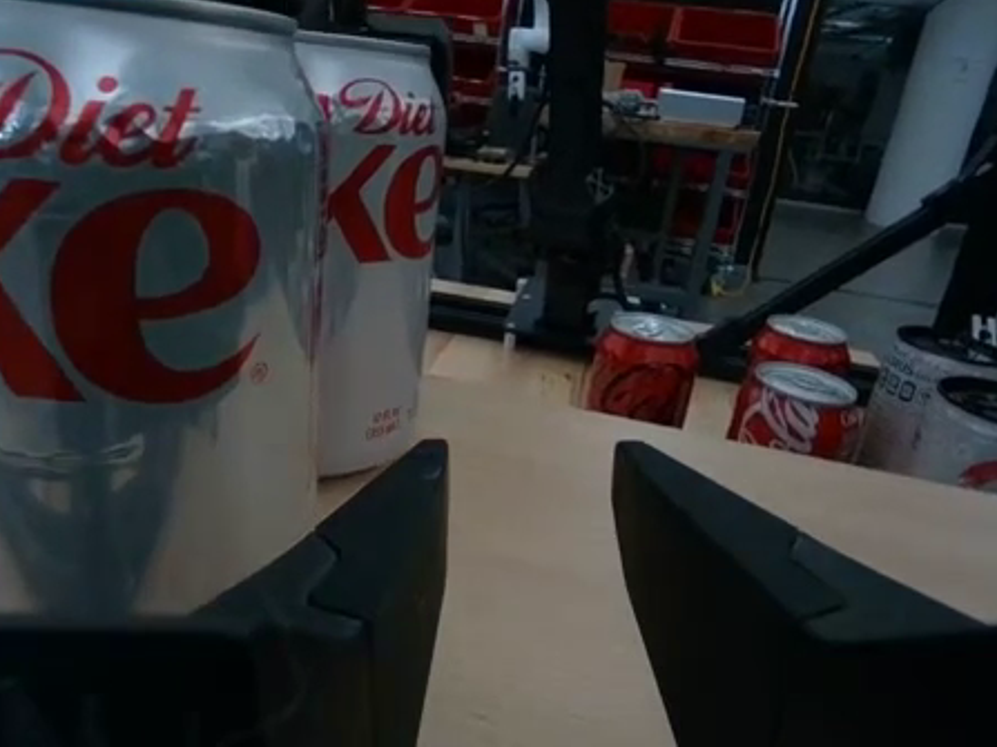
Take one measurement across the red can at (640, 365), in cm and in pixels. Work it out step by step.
Real size ≈ 5.9 cm
Edges: (596, 356), (692, 377)
Apparent size = √((692 - 596)² + (377 - 356)²) = 98 px
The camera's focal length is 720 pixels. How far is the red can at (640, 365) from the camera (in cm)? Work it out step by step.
Depth = focal length · real size / apparent size = 720 · 5.9 / 98 = 43.3 cm
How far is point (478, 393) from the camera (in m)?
0.30
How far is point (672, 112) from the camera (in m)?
2.67
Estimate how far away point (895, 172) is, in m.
3.71
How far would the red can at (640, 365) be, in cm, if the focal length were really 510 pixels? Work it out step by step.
Depth = focal length · real size / apparent size = 510 · 5.9 / 98 = 30.7 cm
